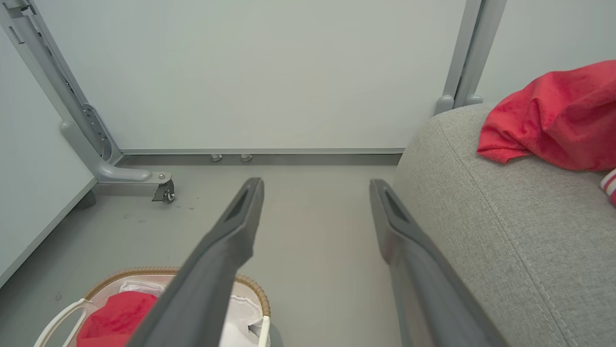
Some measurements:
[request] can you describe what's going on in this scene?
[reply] two dark gripper fingers point out over a plain grey floor, with white panels on metal frames standing around the area. a grey upholstered piece on the right has red fabric lying on it, and a light-coloured basket with a tan rim at the lower left has more red fabric inside.
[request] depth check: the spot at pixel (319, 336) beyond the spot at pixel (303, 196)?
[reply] No.
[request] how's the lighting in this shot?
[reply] soft and fairly even
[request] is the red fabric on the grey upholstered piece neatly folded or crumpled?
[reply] crumpled
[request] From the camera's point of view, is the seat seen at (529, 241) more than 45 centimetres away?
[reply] No.
